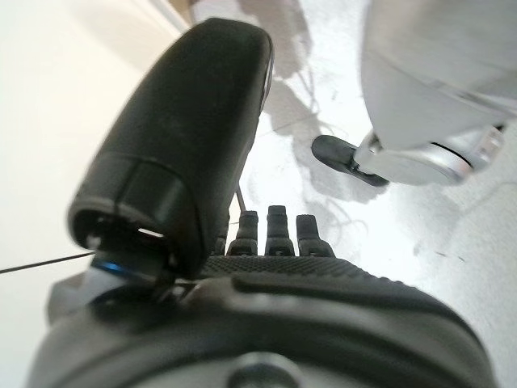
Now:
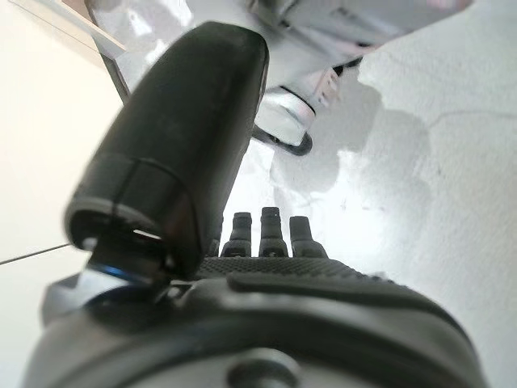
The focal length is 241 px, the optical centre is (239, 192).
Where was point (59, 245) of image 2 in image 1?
hidden
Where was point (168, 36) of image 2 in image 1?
hidden
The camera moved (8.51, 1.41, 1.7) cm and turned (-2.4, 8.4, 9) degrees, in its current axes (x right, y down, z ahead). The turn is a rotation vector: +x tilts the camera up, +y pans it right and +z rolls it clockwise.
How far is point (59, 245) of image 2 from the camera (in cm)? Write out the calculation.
Same point in image 1: hidden, so can't triangulate
Depth ≈ 32.7 cm
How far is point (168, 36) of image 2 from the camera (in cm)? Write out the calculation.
Same point in image 1: hidden, so can't triangulate
Depth ≈ 76.3 cm
